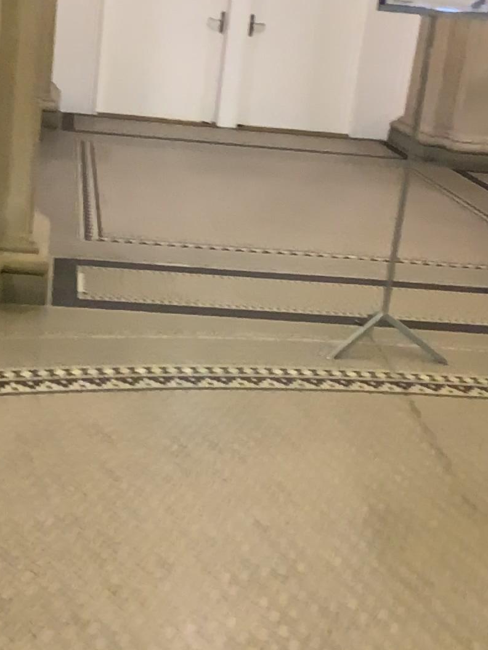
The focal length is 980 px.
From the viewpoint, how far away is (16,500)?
2776 millimetres

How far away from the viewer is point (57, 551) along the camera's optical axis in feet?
8.47

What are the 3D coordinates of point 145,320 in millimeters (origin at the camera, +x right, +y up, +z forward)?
(-430, 21, 4256)

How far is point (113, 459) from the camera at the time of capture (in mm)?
3084

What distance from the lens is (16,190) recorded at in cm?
423

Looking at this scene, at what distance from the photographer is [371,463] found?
328 centimetres

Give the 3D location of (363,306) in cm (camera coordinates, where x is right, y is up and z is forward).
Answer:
(57, 9, 473)

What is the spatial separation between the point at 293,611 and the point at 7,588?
2.32ft

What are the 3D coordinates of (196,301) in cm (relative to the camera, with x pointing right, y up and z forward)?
(-22, 11, 453)

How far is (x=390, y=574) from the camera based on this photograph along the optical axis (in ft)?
8.91

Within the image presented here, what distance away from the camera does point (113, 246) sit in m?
4.92

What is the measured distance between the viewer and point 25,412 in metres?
3.30

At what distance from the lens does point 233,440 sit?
10.9 feet
